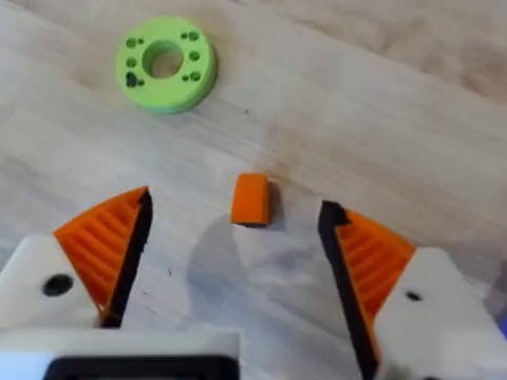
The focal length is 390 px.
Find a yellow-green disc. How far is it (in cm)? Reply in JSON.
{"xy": [167, 95], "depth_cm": 32.9}
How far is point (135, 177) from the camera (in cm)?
34.2
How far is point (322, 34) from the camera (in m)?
0.339
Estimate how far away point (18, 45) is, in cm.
38.4
